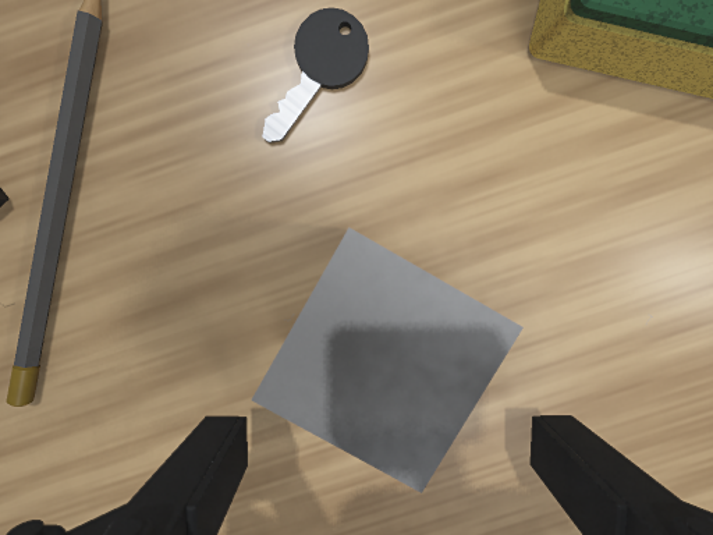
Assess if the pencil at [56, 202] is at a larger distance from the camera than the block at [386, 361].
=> yes
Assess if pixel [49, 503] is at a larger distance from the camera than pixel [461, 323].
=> yes
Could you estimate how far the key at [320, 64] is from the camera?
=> 12.4 cm
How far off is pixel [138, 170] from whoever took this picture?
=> 13.0 cm
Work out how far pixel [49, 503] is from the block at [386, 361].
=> 13.9 cm
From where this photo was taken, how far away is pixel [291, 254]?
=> 13.3 cm
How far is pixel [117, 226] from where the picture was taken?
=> 13.2 cm
